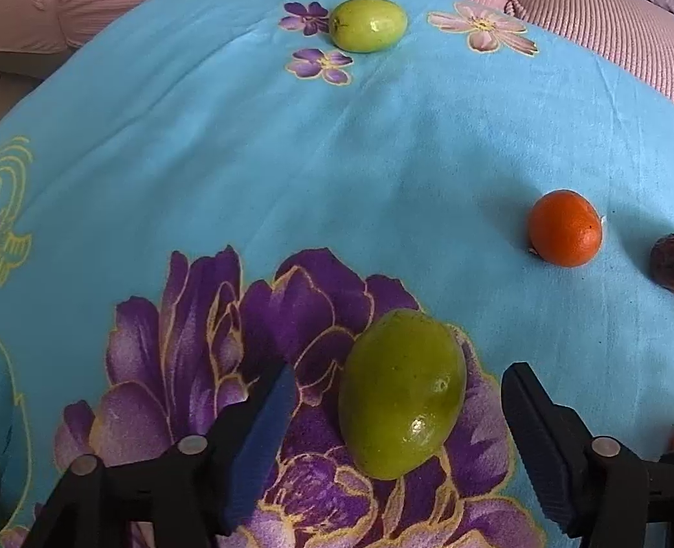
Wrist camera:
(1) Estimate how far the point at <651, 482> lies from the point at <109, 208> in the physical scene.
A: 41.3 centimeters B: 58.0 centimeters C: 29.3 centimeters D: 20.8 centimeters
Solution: D
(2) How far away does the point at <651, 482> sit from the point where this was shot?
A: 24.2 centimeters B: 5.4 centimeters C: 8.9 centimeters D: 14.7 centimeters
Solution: B
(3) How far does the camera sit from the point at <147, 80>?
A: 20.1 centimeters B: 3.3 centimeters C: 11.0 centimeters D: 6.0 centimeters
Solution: A
